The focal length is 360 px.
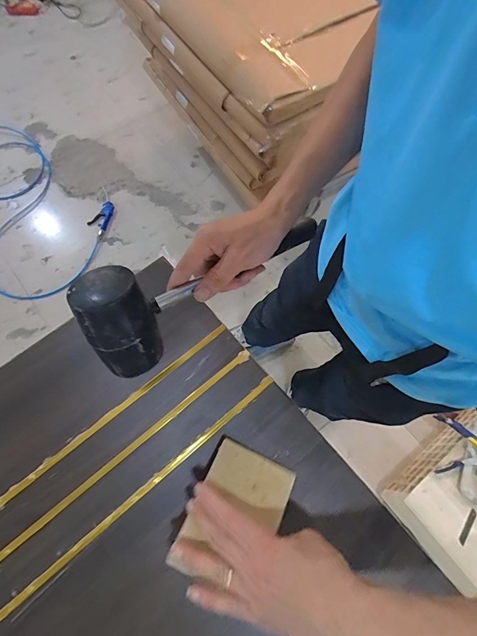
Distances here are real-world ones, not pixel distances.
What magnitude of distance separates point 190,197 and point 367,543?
1.53 m

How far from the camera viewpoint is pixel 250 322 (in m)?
1.24

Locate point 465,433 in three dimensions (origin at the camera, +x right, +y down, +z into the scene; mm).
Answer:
(694, 353, 1102)

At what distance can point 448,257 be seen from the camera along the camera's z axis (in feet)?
0.92

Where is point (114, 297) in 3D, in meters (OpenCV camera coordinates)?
(-0.113, -0.019, 0.328)

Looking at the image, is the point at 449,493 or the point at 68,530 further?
the point at 449,493

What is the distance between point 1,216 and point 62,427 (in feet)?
4.89

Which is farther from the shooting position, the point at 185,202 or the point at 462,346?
the point at 185,202

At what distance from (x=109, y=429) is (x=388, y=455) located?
1.13 meters

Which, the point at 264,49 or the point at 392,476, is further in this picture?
the point at 392,476

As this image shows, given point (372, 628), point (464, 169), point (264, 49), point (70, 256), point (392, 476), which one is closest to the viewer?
point (464, 169)

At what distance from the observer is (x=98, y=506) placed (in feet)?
1.42

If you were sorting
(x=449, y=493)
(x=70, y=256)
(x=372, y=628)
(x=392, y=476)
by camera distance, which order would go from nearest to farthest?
1. (x=372, y=628)
2. (x=449, y=493)
3. (x=392, y=476)
4. (x=70, y=256)

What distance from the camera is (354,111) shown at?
1.235 feet

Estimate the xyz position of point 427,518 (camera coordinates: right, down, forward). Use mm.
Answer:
(534, 567, 1020)

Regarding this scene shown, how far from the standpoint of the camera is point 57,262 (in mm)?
1504

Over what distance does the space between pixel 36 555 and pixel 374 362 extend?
491 millimetres

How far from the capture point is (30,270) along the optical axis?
1485 millimetres

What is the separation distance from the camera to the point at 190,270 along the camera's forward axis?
0.40 meters

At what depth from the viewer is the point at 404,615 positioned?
270mm

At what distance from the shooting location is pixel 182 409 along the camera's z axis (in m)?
0.48

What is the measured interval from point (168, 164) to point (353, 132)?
1504 millimetres

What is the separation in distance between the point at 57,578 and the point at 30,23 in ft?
8.98
